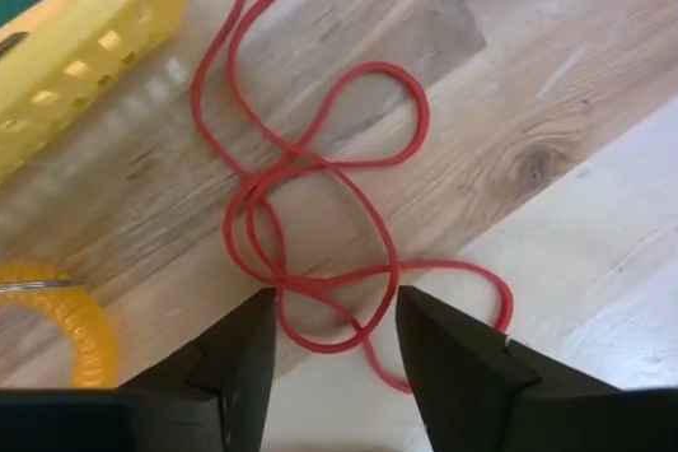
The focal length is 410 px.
### From the camera's perspective, does the yellow basket seen at <31, 94> sit right or left of the hand?
left

### As seen in this image, should the gripper go up or down to move away from the yellow basket seen at <31, 94>?
down

